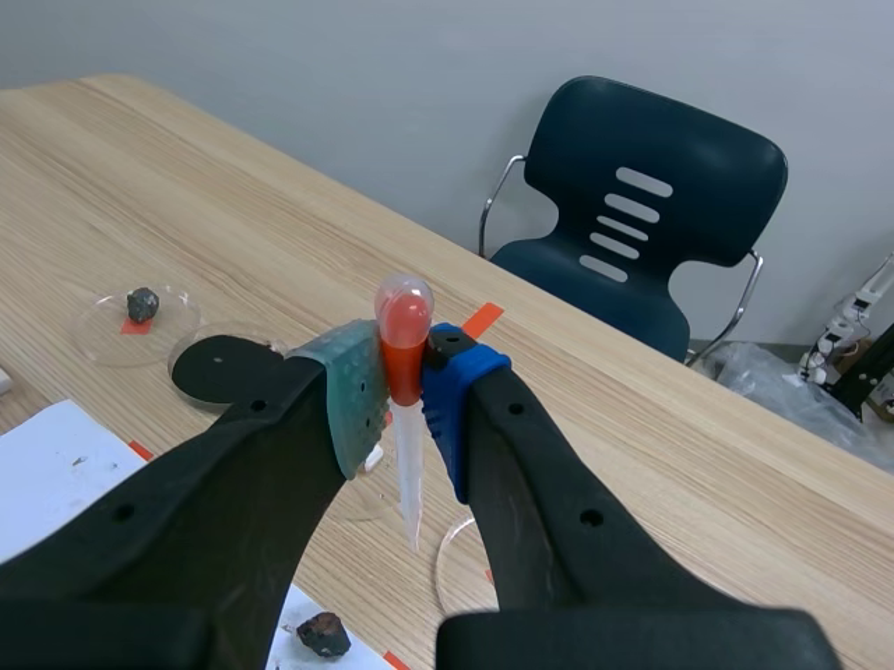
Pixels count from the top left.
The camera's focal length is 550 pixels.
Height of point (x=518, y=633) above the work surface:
12 inches
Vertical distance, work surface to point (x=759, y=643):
12 inches
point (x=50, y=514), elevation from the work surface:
0 inches
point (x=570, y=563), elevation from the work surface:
11 inches
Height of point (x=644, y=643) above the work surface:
12 inches
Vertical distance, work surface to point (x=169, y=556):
11 inches
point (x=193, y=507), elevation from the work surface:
11 inches
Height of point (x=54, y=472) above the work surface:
0 inches
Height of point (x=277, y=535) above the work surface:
10 inches
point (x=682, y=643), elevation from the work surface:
12 inches
